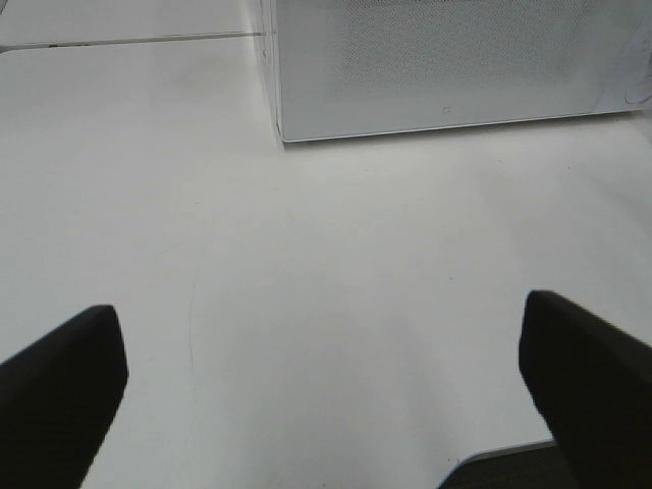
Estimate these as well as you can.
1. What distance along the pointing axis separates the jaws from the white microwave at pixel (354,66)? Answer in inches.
13.7 in
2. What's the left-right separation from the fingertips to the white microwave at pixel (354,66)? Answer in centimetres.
3.1 cm right
